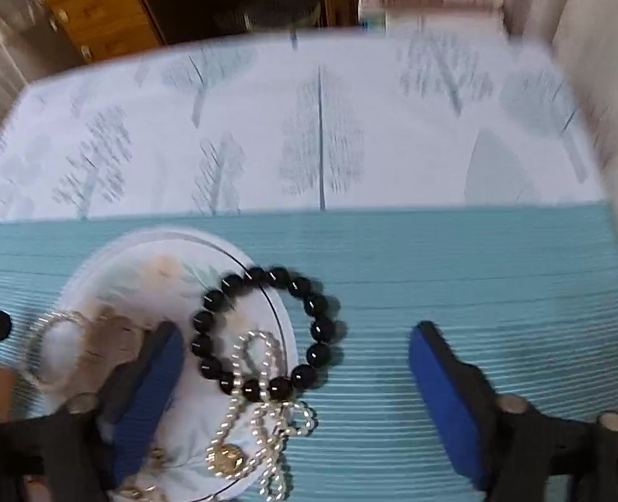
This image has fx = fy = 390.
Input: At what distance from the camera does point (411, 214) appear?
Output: 25.5 cm.
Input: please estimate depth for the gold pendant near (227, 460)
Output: 20.7 cm.
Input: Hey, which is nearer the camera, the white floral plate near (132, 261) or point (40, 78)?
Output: The white floral plate near (132, 261).
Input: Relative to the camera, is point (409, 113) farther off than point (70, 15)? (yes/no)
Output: No.
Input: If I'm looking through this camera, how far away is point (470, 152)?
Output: 26.7 cm.
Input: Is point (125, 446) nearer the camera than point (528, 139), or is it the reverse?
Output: Point (125, 446).
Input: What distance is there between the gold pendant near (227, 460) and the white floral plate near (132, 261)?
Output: 16.0 cm.
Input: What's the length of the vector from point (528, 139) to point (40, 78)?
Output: 137.1 cm.
